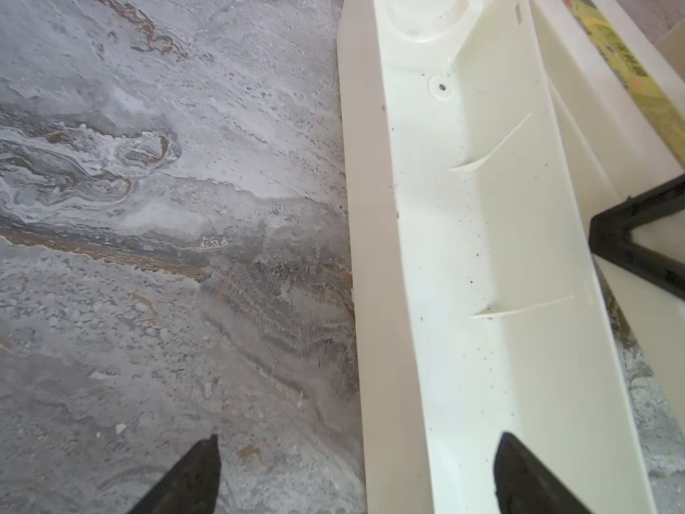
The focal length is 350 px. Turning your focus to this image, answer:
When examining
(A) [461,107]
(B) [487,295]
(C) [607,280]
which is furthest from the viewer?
(A) [461,107]

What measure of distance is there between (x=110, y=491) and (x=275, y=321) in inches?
3.33

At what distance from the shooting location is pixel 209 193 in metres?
0.177

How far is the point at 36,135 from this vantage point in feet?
0.548

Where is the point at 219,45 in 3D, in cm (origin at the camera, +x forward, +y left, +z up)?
(20.1, 6.9, 11.3)

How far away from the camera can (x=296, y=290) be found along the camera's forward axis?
0.569ft

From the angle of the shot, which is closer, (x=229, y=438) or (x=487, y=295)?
(x=229, y=438)

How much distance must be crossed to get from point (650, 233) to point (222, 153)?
0.633 feet

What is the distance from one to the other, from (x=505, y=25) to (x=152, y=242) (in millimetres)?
204

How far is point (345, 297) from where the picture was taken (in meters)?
0.178

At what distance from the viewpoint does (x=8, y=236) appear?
15.4 centimetres

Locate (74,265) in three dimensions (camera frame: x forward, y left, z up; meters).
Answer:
(0.156, 0.115, -0.003)

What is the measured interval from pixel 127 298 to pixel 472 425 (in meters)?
0.171

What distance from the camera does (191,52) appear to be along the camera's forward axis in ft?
0.643

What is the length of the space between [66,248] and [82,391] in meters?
0.057

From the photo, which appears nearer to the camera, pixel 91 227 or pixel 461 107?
pixel 91 227

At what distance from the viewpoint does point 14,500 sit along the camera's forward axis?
0.432ft

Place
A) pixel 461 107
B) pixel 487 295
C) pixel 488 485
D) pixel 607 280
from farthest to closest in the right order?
pixel 461 107
pixel 487 295
pixel 488 485
pixel 607 280

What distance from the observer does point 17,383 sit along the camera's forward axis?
141 mm

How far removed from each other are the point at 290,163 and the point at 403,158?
0.219 feet

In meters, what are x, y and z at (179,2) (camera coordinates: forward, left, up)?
(0.203, 0.093, 0.137)

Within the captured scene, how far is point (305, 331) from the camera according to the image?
169mm

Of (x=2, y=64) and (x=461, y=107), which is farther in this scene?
(x=461, y=107)
